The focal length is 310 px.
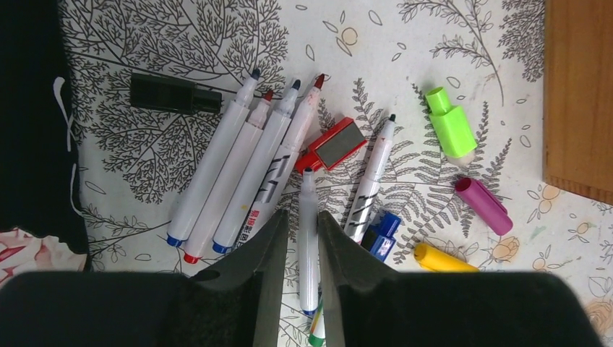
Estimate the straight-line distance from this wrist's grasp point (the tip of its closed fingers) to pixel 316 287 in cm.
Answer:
4.3

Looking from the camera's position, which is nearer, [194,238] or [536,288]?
[536,288]

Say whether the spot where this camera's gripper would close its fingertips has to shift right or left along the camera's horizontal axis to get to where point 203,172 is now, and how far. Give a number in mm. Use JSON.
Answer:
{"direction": "left", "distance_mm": 42}

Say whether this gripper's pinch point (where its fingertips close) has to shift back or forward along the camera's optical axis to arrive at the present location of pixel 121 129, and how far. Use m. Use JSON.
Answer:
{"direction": "back", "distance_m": 0.019}

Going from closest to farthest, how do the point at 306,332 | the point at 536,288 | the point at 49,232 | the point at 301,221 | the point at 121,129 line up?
the point at 536,288, the point at 49,232, the point at 121,129, the point at 301,221, the point at 306,332

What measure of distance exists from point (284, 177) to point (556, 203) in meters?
0.174

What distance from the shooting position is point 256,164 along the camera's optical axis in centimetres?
13.8

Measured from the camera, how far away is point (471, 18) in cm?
14.7

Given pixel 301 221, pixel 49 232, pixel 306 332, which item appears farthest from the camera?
pixel 306 332

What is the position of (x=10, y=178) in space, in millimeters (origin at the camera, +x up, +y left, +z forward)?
(-1, 97, 101)

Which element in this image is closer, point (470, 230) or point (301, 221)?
point (301, 221)

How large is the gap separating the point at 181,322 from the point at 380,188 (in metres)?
0.141

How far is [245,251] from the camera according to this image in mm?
93

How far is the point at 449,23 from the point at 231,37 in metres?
0.101

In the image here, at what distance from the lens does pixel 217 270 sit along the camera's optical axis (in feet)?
0.253

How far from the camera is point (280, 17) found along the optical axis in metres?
0.130

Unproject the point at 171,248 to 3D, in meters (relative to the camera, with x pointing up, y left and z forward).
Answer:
(-0.035, 0.066, 0.149)

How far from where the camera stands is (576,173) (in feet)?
0.537

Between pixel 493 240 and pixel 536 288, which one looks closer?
pixel 536 288

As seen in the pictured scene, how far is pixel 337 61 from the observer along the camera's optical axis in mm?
140

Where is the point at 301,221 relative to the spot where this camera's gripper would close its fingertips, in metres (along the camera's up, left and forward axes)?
(-0.003, 0.000, 0.004)

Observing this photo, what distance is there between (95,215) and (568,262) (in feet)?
0.930

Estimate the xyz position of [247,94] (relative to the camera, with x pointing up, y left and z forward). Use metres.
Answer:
(0.034, 0.025, 0.130)

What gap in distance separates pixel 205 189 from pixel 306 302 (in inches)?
3.15

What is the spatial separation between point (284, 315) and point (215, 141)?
0.346 feet

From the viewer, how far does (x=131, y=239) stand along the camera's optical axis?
0.144 metres

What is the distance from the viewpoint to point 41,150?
10.5 cm
